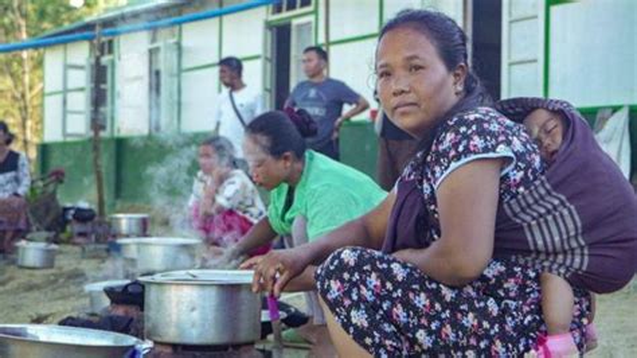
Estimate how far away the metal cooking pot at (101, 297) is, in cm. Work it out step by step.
Edges: (83, 289), (131, 280)
Actual size ~ 22.2 cm
Size in pixels = sqrt((131 - 83)**2 + (289 - 280)**2) = 49 px
Focal length ~ 1060 px
Distance = focal length * actual size / size in pixels = 1060 * 22.2 / 49 = 480.2 cm
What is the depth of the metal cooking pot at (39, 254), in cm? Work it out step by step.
Edges: (15, 244), (58, 248)
Actual size ~ 35.7 cm
Size in pixels = sqrt((58 - 15)**2 + (248 - 244)**2) = 43 px
Distance = focal length * actual size / size in pixels = 1060 * 35.7 / 43 = 880.0 cm
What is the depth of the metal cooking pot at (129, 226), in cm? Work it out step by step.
Edges: (110, 224), (148, 224)
Actual size ~ 32.3 cm
Size in pixels = 148 - 110 = 38 px
Distance = focal length * actual size / size in pixels = 1060 * 32.3 / 38 = 901.0 cm
